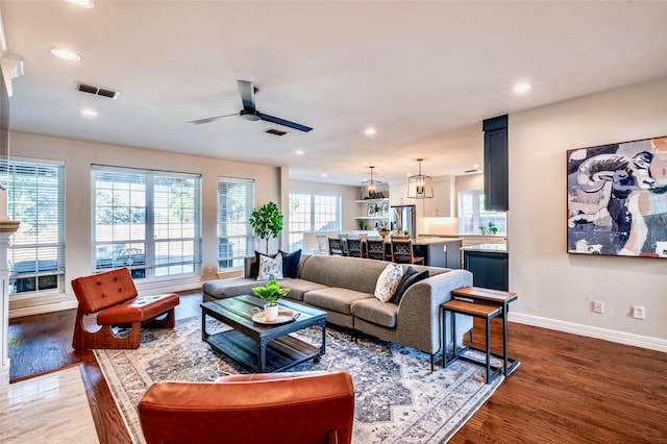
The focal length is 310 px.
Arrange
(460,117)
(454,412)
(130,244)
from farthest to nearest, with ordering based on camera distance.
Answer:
1. (130,244)
2. (460,117)
3. (454,412)

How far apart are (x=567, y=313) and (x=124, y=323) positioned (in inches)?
196

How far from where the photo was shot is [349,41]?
92.0 inches

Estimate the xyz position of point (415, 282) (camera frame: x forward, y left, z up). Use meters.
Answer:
(3.11, -0.83, -0.62)

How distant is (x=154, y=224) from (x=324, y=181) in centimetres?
566

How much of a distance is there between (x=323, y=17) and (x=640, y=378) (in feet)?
12.4

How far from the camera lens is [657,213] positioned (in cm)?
301

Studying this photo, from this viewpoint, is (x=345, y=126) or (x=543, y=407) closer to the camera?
(x=543, y=407)

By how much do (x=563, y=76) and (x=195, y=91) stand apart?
366cm

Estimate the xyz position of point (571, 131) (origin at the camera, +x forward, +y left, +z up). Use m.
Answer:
(3.53, -2.75, 1.04)

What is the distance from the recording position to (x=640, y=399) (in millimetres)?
2254

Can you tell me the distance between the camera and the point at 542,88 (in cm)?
319

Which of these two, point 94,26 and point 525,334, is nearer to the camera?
point 94,26

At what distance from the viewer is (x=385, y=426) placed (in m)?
1.98

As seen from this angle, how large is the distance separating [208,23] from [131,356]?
3.09 metres

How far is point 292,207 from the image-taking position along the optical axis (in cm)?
996

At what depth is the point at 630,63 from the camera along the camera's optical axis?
2711 millimetres

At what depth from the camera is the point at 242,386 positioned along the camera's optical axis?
3.03 ft

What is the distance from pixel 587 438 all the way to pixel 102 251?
6.62 metres

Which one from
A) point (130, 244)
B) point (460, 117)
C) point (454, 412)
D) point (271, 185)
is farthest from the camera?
point (271, 185)

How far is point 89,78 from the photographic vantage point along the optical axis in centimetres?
291

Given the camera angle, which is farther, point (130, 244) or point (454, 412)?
point (130, 244)

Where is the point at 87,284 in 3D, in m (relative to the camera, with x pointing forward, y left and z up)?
(3.37, 2.71, -0.68)
